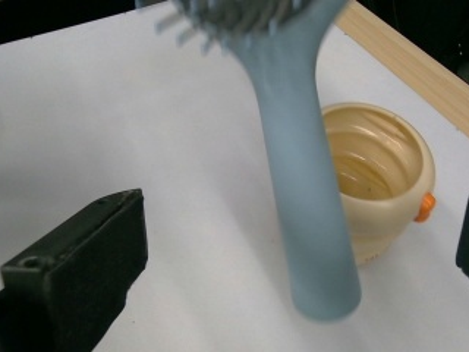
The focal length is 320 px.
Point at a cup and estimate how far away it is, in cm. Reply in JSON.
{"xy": [383, 160], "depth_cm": 25.5}
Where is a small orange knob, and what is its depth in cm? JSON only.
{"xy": [428, 203], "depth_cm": 19.8}
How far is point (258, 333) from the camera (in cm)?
23.8
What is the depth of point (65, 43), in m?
0.430
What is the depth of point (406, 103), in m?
0.371
